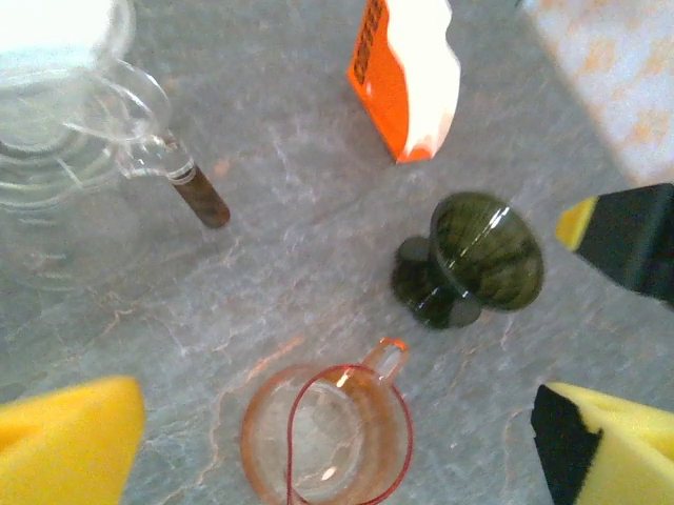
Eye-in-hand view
Question: In the left-right direction, how far is the orange filter pack from the fingers?
Answer: 60 mm to the right.

Question: Along the gripper's pointing direction, would the orange filter pack lie beyond a 100 mm advance? (yes/no)
Answer: Yes.

Question: In the camera's picture, would you move the gripper up or down to point at the orange filter pack?
Answer: Up.

